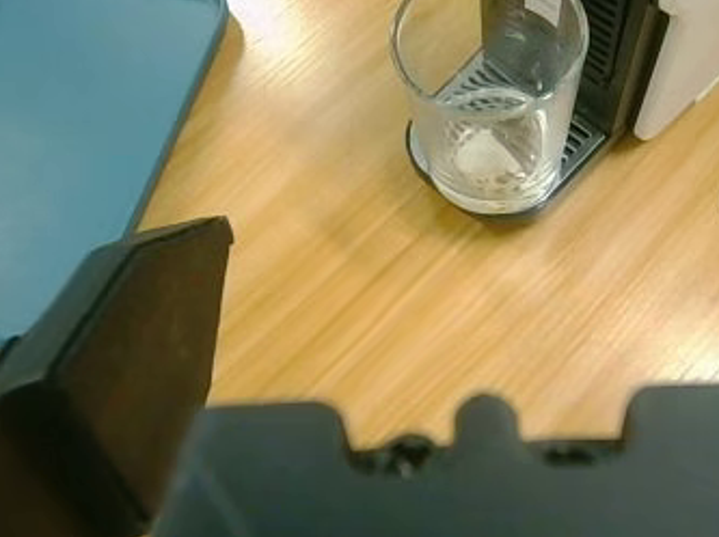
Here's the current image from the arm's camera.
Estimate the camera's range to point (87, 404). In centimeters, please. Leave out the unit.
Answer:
8.1
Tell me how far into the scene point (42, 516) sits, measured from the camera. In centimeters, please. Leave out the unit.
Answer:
8.0
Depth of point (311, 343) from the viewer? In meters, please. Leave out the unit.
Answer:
0.310
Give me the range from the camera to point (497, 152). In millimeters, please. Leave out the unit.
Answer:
249
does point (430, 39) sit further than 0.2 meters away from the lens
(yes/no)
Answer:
yes
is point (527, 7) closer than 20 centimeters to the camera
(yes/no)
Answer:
no
